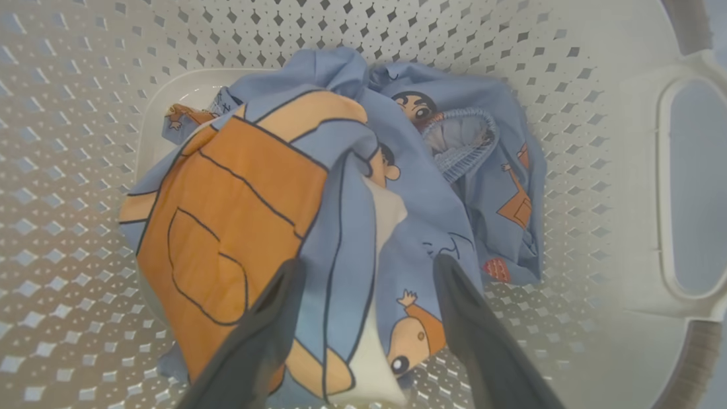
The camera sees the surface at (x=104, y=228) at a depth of 16.6 cm.
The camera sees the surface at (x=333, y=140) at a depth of 11.9 cm.
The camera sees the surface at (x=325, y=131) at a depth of 12.2 cm.
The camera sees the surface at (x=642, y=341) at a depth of 14.3 cm.
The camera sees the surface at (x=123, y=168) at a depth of 17.7 cm.
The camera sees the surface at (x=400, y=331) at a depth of 12.1 cm.
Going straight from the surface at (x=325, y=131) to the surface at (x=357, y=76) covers 8.9 cm.
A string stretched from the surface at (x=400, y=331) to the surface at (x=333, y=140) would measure 7.5 cm.
